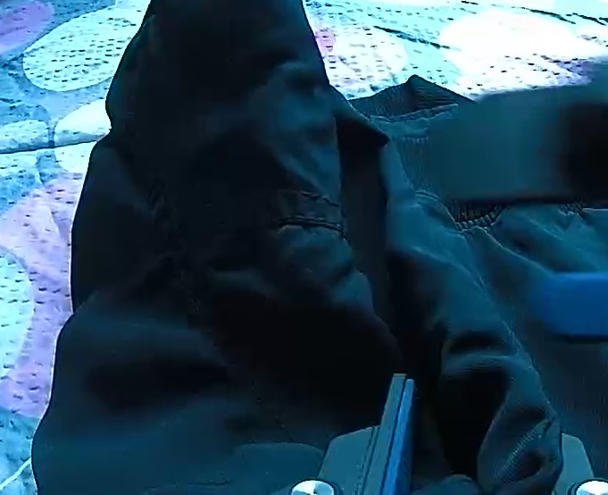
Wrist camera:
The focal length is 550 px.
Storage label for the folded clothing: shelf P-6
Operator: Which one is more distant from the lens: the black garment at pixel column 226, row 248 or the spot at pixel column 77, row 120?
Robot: The spot at pixel column 77, row 120 sits farther back.
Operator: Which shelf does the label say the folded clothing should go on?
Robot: The label says it should go on shelf P-6.
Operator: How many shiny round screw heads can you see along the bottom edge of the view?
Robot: Two
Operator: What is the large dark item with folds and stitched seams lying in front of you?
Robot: It is a dark piece of clothing.
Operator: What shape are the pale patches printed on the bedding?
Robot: Rounded, like ovals
